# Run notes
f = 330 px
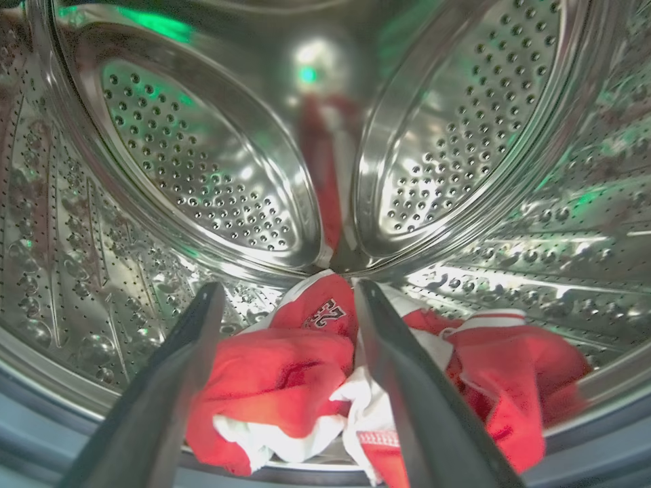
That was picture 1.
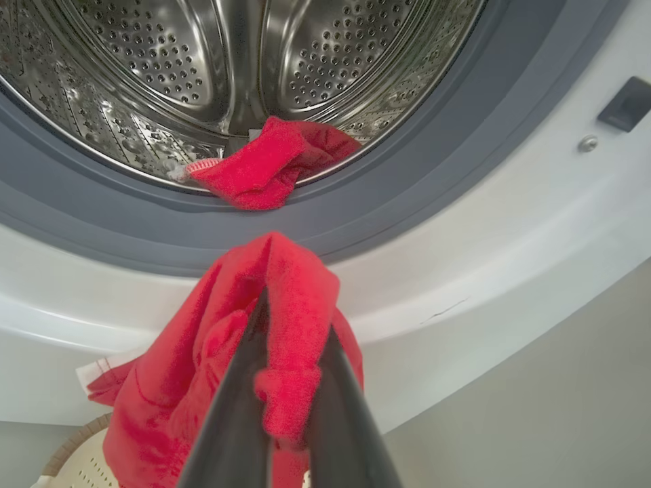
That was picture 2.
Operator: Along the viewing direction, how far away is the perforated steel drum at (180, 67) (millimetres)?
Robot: About 455 millimetres
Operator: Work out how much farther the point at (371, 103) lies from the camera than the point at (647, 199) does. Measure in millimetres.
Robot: About 291 millimetres
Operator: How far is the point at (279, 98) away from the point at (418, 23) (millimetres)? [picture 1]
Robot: About 141 millimetres
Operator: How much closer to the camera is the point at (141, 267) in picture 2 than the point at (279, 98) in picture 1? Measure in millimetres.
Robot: 141 millimetres
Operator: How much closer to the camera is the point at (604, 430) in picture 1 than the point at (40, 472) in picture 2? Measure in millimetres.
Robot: 179 millimetres
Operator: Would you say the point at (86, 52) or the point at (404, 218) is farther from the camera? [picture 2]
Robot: The point at (86, 52)
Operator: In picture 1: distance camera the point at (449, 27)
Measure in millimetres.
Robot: About 302 millimetres
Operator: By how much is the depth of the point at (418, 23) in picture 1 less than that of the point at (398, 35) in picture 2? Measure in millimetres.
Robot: 154 millimetres
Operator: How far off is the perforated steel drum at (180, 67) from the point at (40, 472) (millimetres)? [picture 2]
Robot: About 538 millimetres
